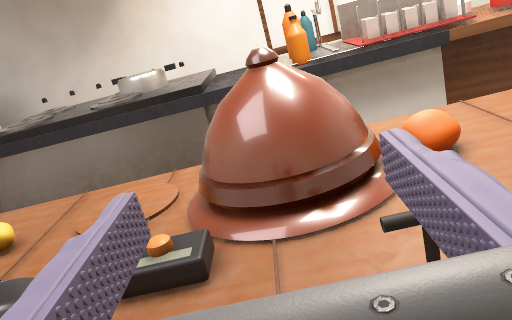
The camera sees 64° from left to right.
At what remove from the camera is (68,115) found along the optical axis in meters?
2.02

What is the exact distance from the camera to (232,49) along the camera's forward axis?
107.81 inches

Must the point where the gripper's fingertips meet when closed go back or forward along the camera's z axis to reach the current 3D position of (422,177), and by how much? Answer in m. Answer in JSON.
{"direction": "back", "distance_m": 0.055}

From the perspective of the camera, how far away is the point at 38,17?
267.4 centimetres

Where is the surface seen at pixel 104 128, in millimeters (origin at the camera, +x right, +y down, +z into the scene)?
(-703, -146, 1900)

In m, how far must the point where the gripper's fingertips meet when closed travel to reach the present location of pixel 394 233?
0.50

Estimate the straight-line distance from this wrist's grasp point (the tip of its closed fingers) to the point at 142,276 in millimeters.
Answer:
503

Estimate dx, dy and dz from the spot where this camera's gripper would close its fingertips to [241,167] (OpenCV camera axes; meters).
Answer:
(-0.028, 0.002, 0.552)

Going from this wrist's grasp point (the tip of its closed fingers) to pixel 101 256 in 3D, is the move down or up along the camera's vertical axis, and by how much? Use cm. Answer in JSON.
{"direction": "down", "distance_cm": 2.1}

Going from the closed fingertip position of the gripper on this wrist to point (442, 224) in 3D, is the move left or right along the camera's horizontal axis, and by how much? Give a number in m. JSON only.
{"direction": "right", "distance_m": 0.054}

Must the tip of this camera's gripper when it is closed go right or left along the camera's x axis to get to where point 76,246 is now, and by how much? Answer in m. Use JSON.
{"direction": "left", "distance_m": 0.064}

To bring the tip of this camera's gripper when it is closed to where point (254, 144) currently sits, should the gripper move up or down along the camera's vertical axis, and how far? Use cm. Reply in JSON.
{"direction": "up", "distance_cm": 4.0}

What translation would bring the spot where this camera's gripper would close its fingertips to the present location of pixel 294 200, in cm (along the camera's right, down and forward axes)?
(6.4, 5.8, 52.0)

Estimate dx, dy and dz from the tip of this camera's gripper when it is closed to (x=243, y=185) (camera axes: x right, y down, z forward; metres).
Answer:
(-0.025, 0.034, 0.556)

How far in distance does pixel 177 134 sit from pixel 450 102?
131.8 centimetres

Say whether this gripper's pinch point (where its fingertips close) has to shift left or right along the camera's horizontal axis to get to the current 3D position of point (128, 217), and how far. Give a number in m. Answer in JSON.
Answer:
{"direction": "left", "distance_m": 0.055}

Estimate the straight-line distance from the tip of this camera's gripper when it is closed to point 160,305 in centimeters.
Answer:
48.9

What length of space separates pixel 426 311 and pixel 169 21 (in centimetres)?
284.2

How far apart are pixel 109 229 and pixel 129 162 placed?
6.394 ft

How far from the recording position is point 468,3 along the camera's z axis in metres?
2.00
